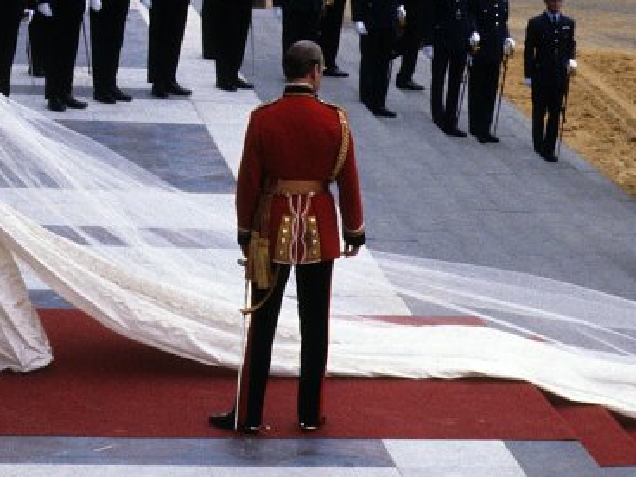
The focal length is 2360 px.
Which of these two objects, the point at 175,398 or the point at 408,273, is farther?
the point at 408,273

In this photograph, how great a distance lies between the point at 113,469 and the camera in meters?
10.5

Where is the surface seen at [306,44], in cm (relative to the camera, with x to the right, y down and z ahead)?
(-5, -92, 1115)

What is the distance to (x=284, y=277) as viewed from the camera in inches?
442

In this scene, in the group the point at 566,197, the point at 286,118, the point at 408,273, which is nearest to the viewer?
the point at 286,118

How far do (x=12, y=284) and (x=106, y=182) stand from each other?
3.23ft

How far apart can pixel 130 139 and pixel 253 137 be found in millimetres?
7749

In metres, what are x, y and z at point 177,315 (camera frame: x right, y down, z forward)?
(-0.72, 0.39, 12.14)

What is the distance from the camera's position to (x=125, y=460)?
1068 cm

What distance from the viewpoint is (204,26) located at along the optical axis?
74.9 ft

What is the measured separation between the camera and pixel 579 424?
11743 millimetres

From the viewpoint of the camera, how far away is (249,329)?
11.2 meters

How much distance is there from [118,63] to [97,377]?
9688 mm

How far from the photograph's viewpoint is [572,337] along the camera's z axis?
13.2 meters

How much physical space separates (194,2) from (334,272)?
13.6 m

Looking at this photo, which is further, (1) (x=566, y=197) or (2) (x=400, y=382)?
(1) (x=566, y=197)

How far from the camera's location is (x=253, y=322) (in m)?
11.2

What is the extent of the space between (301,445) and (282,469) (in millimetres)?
407

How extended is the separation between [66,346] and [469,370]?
2.11 meters

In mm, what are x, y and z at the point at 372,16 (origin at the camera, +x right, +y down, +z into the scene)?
(492, -2013, 21348)

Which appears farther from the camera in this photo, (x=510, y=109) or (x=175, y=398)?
(x=510, y=109)

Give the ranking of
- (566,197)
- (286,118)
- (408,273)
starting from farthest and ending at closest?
(566,197), (408,273), (286,118)

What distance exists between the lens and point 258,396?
11.2 meters
